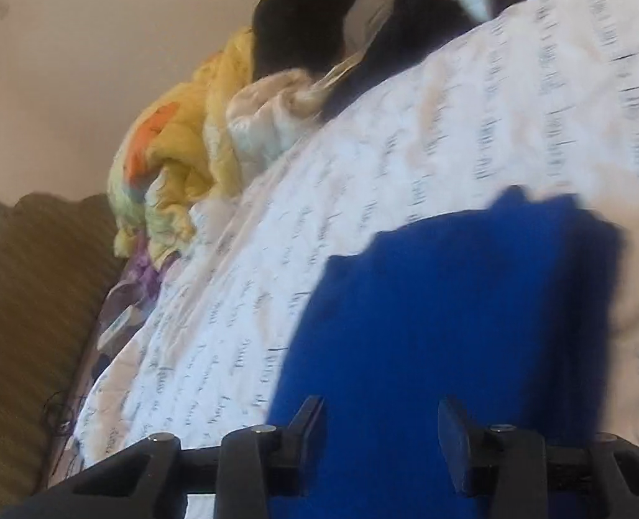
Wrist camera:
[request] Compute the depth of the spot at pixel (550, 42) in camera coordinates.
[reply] 38.8 centimeters
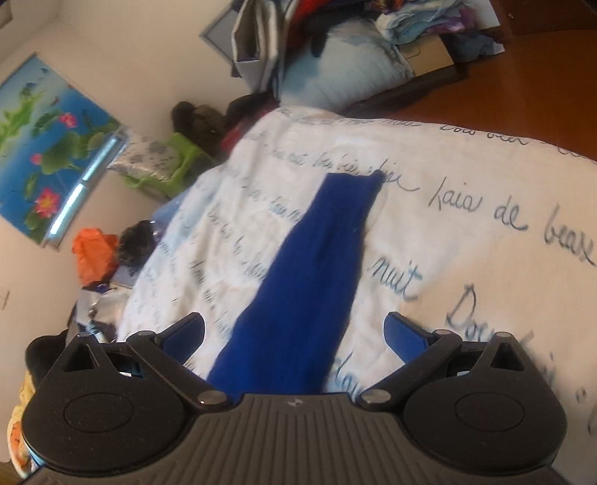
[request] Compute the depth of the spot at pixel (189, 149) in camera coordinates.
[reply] 199.3 centimeters
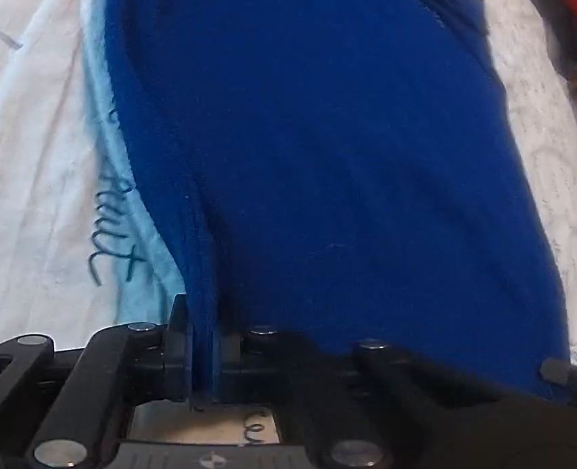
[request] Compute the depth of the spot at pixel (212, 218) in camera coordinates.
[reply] 18.1 centimeters
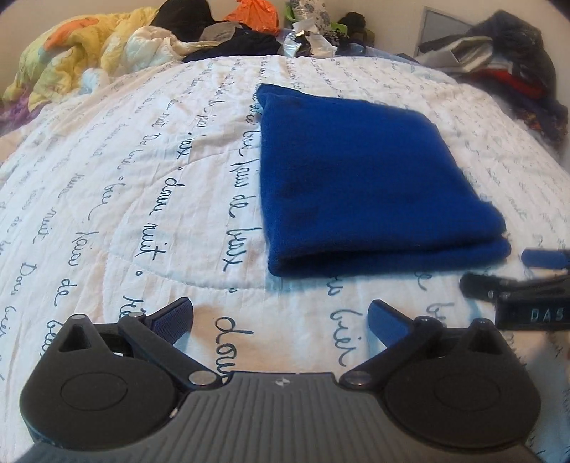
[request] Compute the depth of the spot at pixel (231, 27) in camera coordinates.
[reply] 79.2 centimeters
